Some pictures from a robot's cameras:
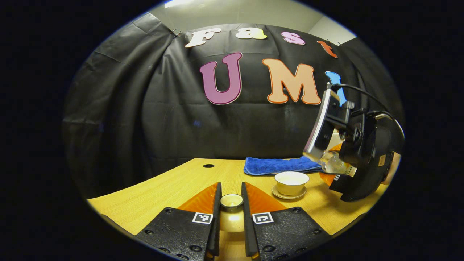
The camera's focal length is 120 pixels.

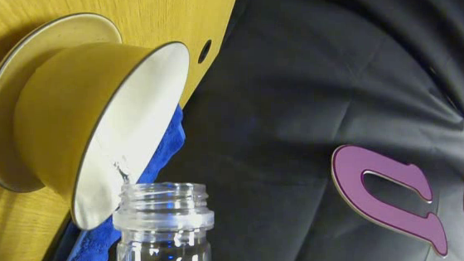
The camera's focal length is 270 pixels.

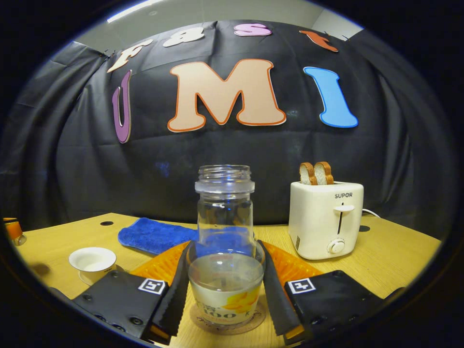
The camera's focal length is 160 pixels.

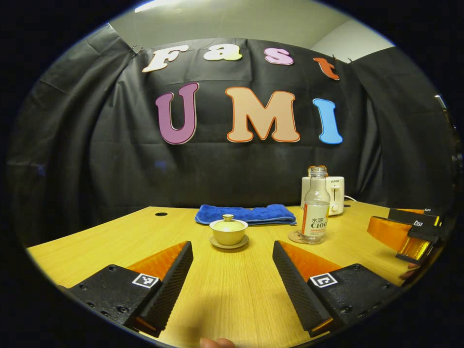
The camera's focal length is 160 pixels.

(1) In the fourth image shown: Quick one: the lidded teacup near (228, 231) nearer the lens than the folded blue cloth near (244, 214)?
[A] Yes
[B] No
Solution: A
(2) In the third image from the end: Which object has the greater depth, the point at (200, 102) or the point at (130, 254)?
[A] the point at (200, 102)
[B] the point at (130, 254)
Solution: A
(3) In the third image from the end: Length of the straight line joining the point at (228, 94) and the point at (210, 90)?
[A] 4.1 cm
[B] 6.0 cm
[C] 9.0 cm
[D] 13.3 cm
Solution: A
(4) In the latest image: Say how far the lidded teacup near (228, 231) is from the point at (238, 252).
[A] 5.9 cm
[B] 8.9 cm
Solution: A
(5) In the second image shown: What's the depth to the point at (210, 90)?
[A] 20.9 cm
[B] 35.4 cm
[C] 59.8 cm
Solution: C
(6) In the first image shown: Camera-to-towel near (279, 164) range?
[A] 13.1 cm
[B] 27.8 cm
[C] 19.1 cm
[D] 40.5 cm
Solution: D
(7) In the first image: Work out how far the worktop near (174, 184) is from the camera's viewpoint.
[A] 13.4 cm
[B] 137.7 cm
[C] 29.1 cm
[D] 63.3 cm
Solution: C
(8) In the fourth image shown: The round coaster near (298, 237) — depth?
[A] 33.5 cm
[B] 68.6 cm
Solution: A
